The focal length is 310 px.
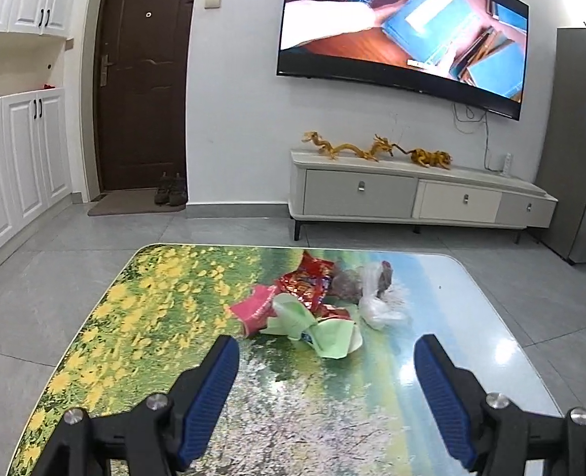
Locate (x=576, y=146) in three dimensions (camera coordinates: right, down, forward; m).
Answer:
(1.851, -0.662, 1.366)

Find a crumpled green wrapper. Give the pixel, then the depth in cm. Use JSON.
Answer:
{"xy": [331, 336], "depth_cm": 31.3}

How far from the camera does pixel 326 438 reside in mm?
229

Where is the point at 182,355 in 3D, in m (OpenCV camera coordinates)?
(-0.125, 0.127, 0.312)

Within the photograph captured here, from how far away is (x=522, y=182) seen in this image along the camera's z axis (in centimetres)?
169.9

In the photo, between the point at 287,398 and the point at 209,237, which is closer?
the point at 287,398

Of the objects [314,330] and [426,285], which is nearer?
[314,330]

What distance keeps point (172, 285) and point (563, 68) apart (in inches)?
102.14

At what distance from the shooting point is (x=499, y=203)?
156.8 cm

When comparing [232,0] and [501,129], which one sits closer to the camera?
[232,0]

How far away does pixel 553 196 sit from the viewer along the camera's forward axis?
5.330ft

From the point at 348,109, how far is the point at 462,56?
77.2 cm

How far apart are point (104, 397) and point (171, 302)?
6.56 inches

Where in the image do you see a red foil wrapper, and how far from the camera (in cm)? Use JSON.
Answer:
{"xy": [305, 282], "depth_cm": 41.3}

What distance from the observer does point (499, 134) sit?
5.426 ft

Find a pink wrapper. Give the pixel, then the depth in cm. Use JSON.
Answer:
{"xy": [253, 308], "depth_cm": 33.8}

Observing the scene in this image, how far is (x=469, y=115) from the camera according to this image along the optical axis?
160.0 cm

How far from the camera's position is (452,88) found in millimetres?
1465

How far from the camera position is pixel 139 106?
2.00 meters

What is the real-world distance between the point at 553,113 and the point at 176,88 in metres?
2.75

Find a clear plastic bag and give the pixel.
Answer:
(378,308)
